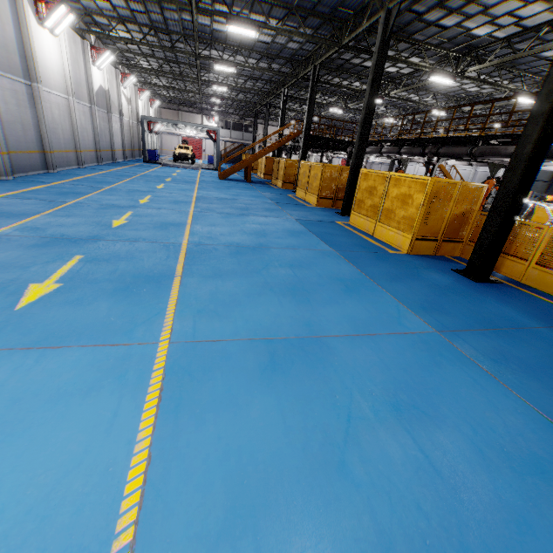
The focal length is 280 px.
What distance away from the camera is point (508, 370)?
372cm

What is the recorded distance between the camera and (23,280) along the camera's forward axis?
437 cm

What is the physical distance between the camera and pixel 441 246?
8782mm

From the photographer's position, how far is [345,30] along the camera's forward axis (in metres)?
14.6

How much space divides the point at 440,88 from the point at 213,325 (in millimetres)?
29466

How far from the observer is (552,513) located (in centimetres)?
212

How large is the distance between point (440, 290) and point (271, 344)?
175 inches

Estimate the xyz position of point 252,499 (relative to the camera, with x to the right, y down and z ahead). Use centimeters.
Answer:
(-17, 157, 197)

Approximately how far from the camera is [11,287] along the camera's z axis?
414cm

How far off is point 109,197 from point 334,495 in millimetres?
12307

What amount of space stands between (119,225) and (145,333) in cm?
539

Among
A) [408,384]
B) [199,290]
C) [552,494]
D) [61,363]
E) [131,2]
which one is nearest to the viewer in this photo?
[552,494]

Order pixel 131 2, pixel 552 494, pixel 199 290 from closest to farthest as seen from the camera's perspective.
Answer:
pixel 552 494 < pixel 199 290 < pixel 131 2

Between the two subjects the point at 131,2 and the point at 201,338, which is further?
the point at 131,2

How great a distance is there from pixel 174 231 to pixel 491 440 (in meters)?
7.64

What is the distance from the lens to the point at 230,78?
2936 centimetres

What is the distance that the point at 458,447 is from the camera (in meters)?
2.54

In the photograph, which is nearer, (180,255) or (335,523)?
(335,523)

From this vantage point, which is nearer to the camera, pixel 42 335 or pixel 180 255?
pixel 42 335

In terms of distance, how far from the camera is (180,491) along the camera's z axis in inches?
77.1

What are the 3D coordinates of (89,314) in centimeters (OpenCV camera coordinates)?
(-251, 51, 375)

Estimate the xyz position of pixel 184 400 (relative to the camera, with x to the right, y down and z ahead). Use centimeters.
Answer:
(-88, 119, 266)

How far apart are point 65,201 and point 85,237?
4.49 meters
